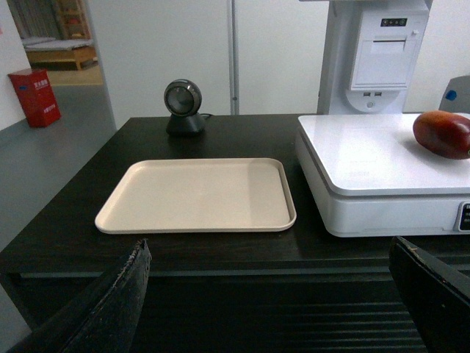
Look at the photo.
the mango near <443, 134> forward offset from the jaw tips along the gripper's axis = 30.4 cm
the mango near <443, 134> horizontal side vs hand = right
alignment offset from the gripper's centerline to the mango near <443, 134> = 26.8 cm right, then 7.7 cm down
